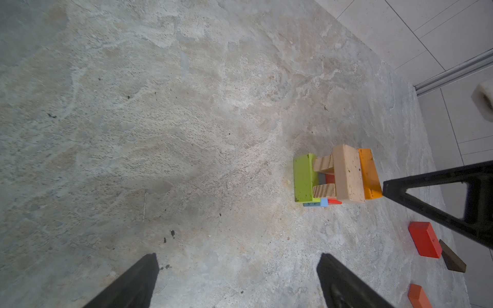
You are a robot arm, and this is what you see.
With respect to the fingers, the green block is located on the right.
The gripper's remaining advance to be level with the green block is 5.4 in.
